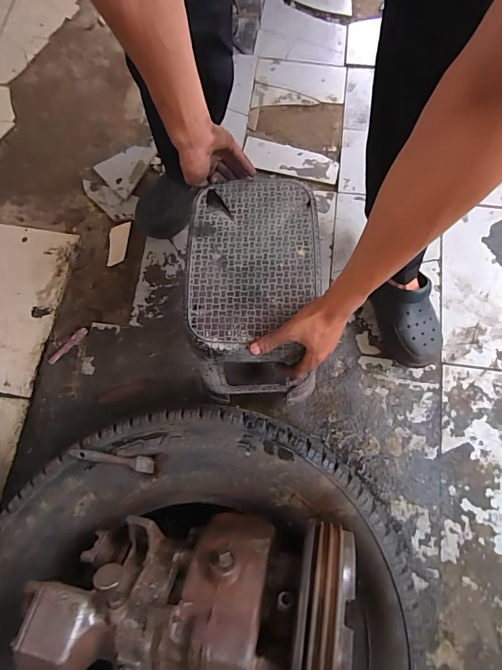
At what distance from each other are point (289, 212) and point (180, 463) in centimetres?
42.9

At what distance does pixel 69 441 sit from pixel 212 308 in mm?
467

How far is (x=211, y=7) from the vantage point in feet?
1.87

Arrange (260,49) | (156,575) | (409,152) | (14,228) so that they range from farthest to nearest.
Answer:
(260,49) > (14,228) > (156,575) > (409,152)

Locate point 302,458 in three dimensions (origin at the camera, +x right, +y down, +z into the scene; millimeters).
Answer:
(84, 200, 614)

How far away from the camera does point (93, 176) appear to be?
37.25 inches

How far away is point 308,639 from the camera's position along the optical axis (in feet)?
1.36

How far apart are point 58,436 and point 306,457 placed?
1.672 feet

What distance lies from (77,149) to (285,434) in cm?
88.6

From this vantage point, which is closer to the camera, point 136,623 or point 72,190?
point 136,623

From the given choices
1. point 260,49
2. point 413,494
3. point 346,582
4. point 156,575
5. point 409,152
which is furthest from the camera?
point 260,49

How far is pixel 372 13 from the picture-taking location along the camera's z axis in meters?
1.07

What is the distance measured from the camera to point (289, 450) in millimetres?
617

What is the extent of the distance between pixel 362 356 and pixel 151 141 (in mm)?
747

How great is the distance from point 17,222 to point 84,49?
0.56m

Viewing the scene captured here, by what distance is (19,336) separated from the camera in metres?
0.86

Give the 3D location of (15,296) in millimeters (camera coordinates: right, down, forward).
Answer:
(-545, -89, 877)

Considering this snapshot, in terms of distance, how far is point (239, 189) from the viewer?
1.963 feet

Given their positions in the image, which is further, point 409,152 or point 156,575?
point 156,575

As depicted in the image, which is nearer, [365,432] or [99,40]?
[365,432]

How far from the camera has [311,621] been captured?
1.378 ft

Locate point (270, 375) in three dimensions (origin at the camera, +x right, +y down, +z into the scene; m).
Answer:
(0.041, 0.086, 0.807)

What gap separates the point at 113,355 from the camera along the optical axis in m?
0.83
